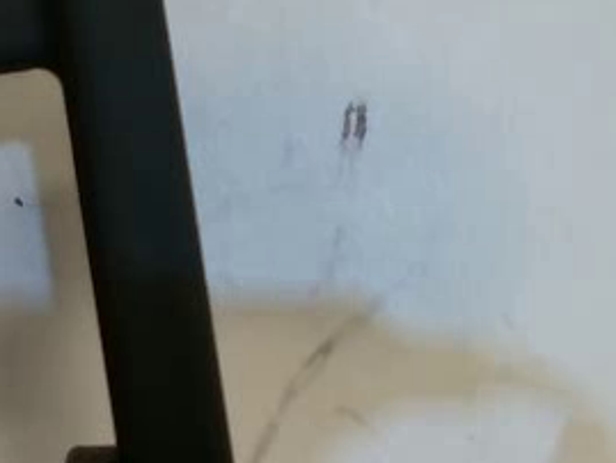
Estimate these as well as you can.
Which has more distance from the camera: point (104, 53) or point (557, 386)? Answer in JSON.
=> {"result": "point (557, 386)"}
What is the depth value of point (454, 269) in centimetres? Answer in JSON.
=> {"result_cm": 25.6}
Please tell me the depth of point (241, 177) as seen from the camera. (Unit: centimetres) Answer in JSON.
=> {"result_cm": 25.2}
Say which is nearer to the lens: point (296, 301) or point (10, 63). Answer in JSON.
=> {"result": "point (10, 63)"}
